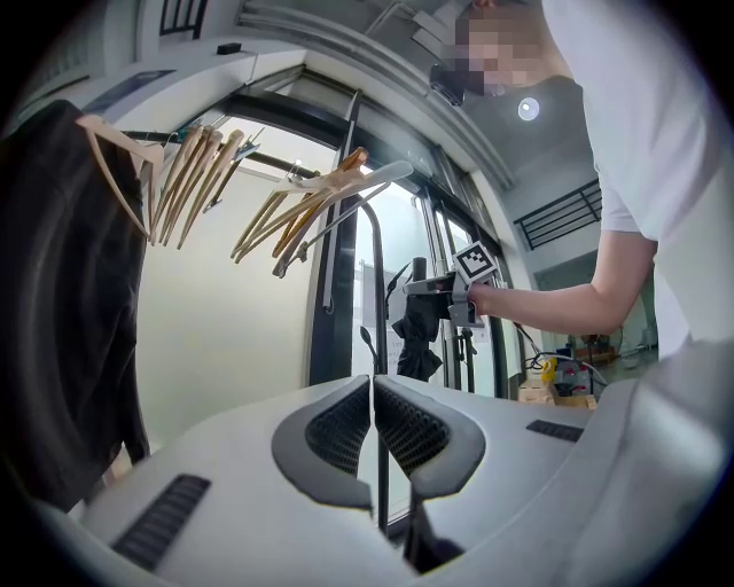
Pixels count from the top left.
How far is the surface at x=334, y=153 to the surface at x=463, y=359 in inches? Number only. Answer: 66.5
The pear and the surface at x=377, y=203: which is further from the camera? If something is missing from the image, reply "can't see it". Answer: can't see it
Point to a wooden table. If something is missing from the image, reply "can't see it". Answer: can't see it
At which pixel can you see the umbrella, and how far away, in inches? If something is missing from the image, reply "can't see it". Answer: x=415, y=335, 13.9 inches
